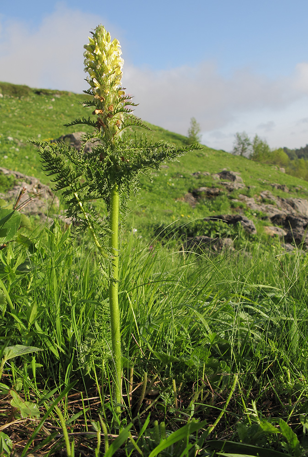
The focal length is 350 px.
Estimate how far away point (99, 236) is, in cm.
42.2
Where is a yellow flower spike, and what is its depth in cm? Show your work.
Location: (105, 79)
Endpoints: (100, 25), (112, 140)
Span in the image = √((112 - 100)² + (140 - 25)²) = 116 px
Real span ≈ 13.7 cm
Depth = focal length × real span / span in the image = 350 × 13.7 / 116 = 41.3 cm
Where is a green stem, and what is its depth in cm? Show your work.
Location: (114, 294)
Endpoints: (114, 184), (116, 412)
Span in the image = √((116 - 114)² + (412 - 184)²) = 228 px
Real span ≈ 28.8 cm
Depth = focal length × real span / span in the image = 350 × 28.8 / 228 = 44.2 cm
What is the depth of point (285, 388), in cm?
48.0
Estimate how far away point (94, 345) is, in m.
0.468
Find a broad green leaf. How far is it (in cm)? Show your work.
Location: (24, 406)
Endpoints: (9, 391), (39, 417)
Span in the image = √((39 - 9)² + (417 - 391)²) = 40 px
Real span ≈ 4.6 cm
Depth = focal length × real span / span in the image = 350 × 4.6 / 40 = 40.2 cm
